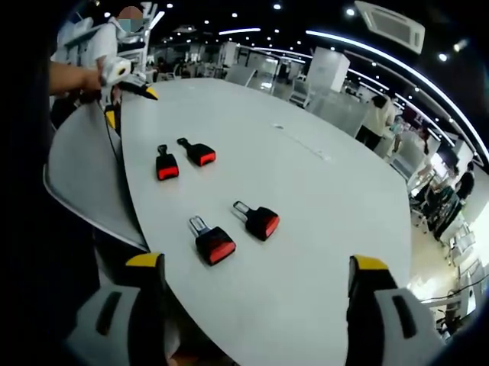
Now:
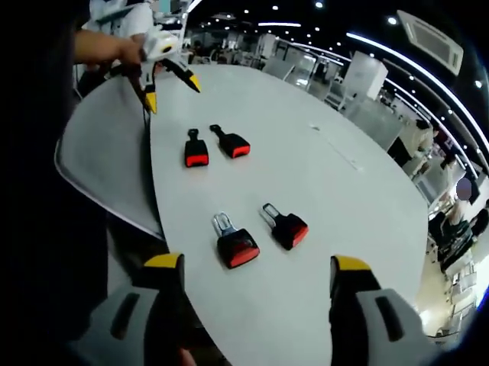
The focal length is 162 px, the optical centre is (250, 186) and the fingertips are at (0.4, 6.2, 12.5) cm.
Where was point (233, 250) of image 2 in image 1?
[210, 247]
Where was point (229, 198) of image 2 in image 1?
[202, 202]
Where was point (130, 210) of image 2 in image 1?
[113, 224]
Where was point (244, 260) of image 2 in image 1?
[223, 255]
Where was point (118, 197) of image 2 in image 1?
[102, 213]
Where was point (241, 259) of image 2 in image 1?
[220, 255]
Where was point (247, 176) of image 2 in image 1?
[216, 180]
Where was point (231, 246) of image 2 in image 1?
[209, 244]
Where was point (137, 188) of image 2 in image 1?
[118, 205]
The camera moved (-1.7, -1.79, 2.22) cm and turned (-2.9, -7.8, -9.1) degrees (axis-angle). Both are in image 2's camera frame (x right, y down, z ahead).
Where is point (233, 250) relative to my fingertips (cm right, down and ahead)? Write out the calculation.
Same point in image 1: (210, 247)
Lens distortion: small
Without the rotation = (210, 247) rotated by (2.9, 7.8, 9.1) degrees = (225, 231)
Disparity in y = 231 - 250 = -19 px
Pixels from centre = 231 - 186 = 45 px
Depth = (focal length · move down - pixels from centre · move ahead) / disparity = (162 · (-1.79) - 45 · 2.22) / (-19) = (-289.98 - 99.9) / (-19) = -389.88 / (-19) = 20.5 cm
Right of the camera ≈ -2.3 cm
Down from the camera ≈ 8.7 cm
Offset = (right, down, depth) - fingertips = (-2.3, 8.7, 20.5) - (0.4, 6.2, 12.5) = (-2.7, 2.5, 8.0) cm
Between the fingers? no
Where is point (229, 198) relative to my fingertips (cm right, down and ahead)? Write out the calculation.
Same point in image 1: (202, 202)
Lens distortion: too large to triangulate
Depth ≈ 29.0 cm
Right of the camera = (x - centre x) · depth / focal length = (229 - 250) · 29.0 / 162 = -3.8 cm
Down from the camera = (y - centre y) · depth / focal length = (198 - 186) · 29.0 / 162 = 2.1 cm
Offset = (right, down, depth) - fingertips = (-3.8, 2.1, 29.0) - (0.4, 6.2, 12.5) = (-4.2, -4.1, 16.5) cm
Between the fingers? no
